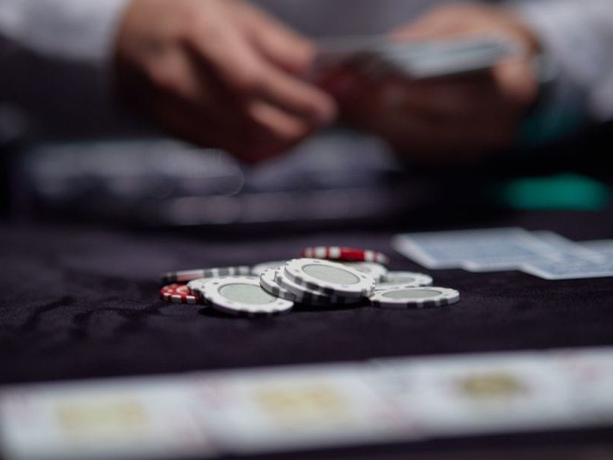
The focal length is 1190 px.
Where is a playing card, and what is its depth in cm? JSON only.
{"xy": [297, 409], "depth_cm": 37.9}
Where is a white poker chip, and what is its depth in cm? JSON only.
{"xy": [243, 297], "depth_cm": 48.1}
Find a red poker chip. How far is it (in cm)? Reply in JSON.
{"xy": [344, 254], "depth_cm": 53.4}
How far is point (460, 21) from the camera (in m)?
0.743
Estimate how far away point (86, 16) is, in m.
0.694
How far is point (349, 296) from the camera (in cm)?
47.7
